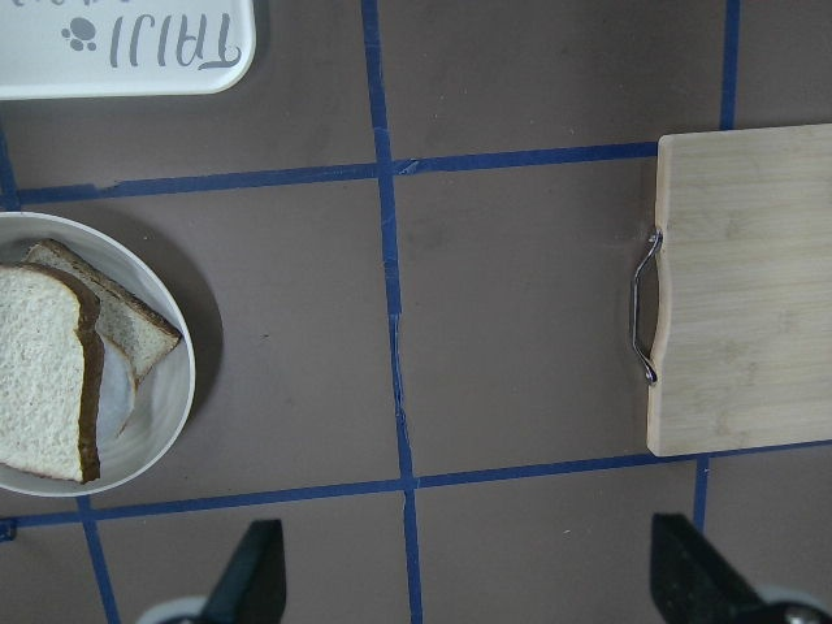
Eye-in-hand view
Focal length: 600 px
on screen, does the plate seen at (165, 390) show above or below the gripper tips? above
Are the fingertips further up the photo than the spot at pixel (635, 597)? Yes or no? yes
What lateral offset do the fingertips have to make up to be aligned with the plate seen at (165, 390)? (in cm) left: 19.2 cm
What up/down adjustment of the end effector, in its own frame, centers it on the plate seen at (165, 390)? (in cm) down: 2.7 cm
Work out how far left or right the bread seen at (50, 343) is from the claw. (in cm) left: 24.1 cm
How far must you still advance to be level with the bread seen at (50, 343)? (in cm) roughly 21.6 cm
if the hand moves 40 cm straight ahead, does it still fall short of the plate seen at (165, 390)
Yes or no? no
